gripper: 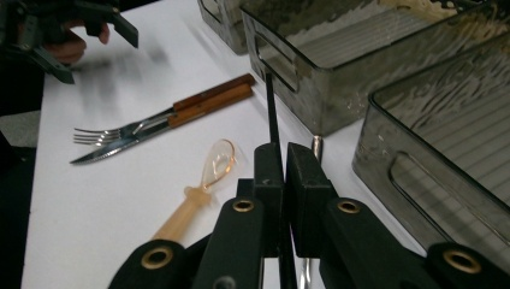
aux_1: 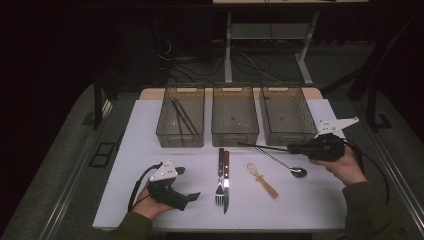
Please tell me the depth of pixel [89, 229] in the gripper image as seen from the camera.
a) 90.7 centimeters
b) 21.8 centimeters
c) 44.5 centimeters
b
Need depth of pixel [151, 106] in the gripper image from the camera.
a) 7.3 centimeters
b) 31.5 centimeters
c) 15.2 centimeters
b
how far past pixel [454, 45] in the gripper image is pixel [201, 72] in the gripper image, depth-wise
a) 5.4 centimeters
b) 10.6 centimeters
b
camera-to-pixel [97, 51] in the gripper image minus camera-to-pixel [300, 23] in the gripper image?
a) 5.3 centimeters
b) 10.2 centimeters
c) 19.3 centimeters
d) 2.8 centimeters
b
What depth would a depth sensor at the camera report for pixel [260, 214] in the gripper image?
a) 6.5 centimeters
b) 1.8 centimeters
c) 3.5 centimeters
a
